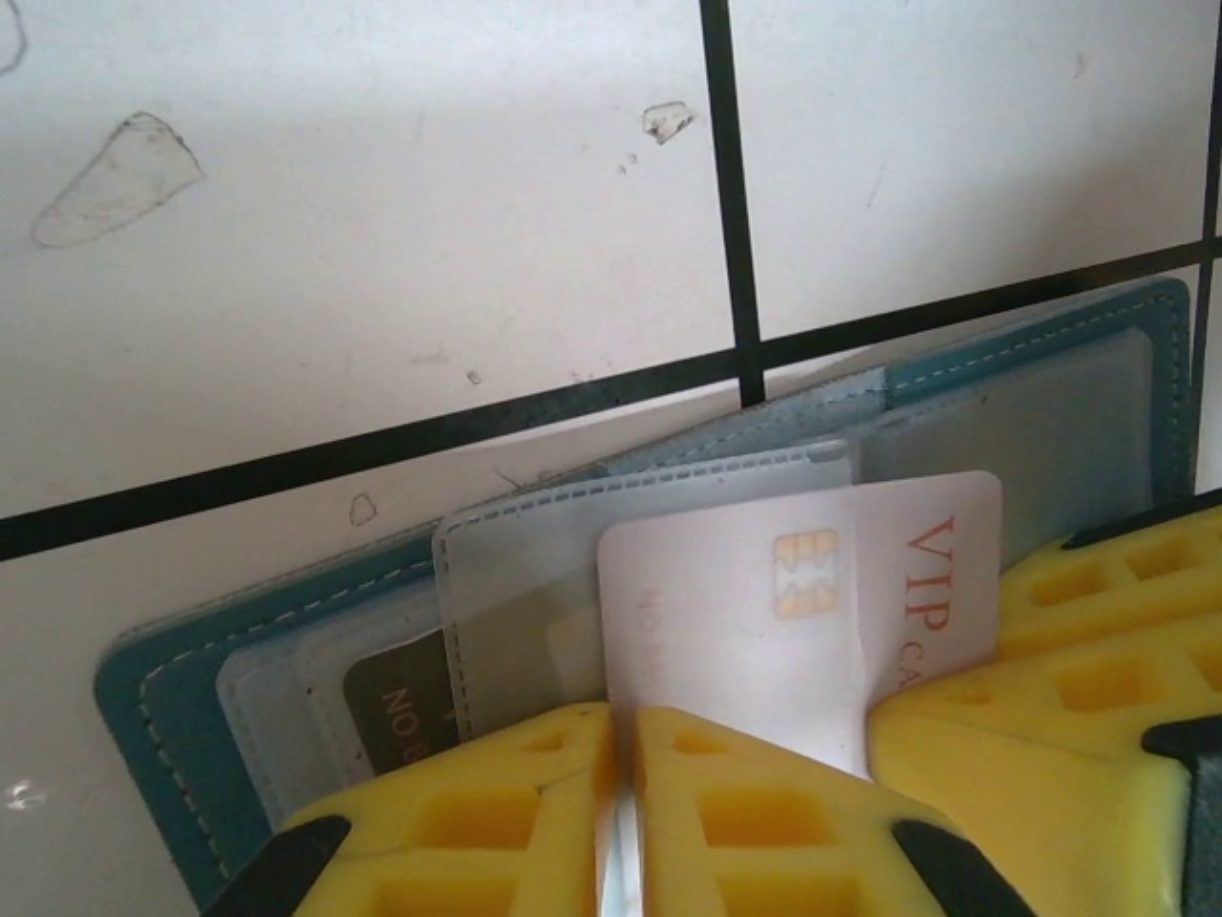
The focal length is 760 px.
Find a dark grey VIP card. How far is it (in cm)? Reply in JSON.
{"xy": [396, 692], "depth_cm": 8.6}
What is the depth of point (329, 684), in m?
0.08
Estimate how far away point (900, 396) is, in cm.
10.7
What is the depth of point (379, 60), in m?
0.07
